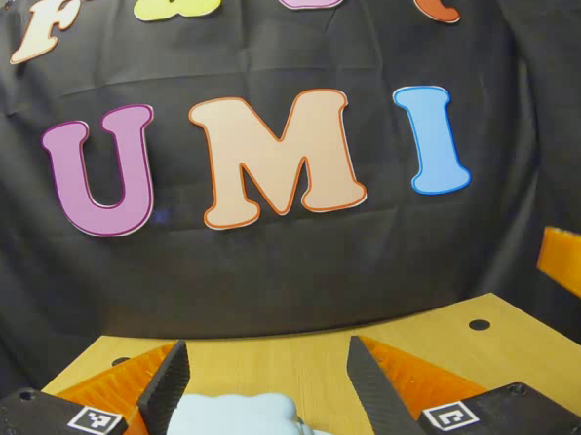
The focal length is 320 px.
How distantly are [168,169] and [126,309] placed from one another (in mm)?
421

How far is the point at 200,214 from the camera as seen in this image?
0.64 metres

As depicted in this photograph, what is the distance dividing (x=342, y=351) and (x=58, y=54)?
1.08 metres

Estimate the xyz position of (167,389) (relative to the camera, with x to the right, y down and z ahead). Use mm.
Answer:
(-47, 78, 99)

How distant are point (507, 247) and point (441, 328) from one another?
1.176 ft

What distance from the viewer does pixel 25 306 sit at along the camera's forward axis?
2.112ft

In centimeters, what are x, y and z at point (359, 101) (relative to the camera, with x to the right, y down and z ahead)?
(15.6, -28.8, 63.5)

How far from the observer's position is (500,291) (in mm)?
783

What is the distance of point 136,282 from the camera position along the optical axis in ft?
2.19

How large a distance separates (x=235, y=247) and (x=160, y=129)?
0.33m

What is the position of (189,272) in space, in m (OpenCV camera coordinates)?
(-0.227, 0.145, 0.672)

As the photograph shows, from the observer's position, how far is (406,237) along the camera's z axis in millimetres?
706

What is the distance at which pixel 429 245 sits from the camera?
0.72 metres

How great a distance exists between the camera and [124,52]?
0.56m

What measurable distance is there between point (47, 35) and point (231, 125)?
687 millimetres

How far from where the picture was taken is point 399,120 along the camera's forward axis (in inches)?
25.57

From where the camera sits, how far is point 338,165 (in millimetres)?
652

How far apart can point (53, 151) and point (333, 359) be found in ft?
2.73
